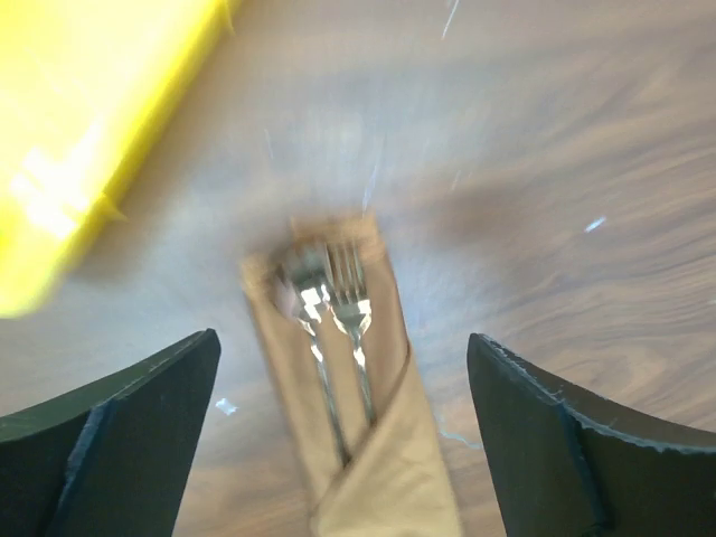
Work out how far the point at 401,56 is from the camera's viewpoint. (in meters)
I'd say 0.253 m.
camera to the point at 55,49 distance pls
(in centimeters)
Looks like 22.7 cm.
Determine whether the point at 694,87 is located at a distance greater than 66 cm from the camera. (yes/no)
No
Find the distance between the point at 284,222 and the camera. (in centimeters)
Estimated at 26.0 cm.
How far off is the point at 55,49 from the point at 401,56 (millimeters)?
Just about 186 mm.
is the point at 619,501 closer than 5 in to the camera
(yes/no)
Yes
